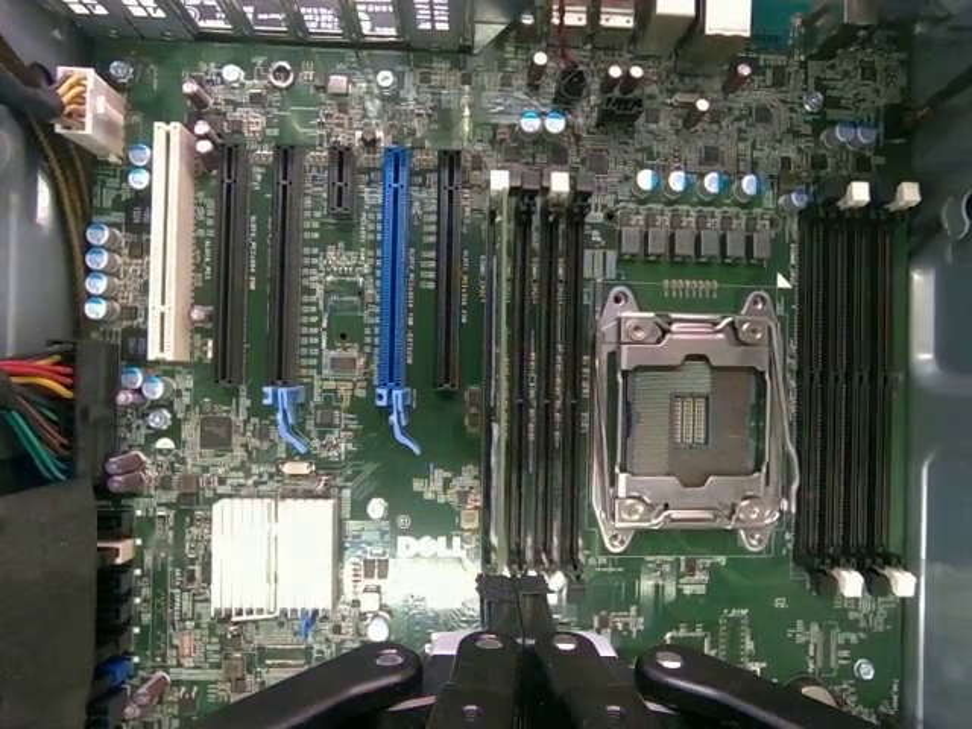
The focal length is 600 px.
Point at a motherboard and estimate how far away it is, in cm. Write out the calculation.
Pixel: (508, 310)
Edge pixels: (124, 370), (902, 360)
Apparent size = sqrt((902 - 124)^2 + (370 - 360)^2) = 778 px
Actual size: about 30.6 cm
Distance from the camera = focal length * actual size / apparent size = 600 * 30.6 / 778 = 23.6 cm
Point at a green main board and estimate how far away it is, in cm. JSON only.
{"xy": [690, 588], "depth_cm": 23.7}
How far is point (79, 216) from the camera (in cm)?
22.2
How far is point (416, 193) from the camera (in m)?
0.23
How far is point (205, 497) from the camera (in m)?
0.23
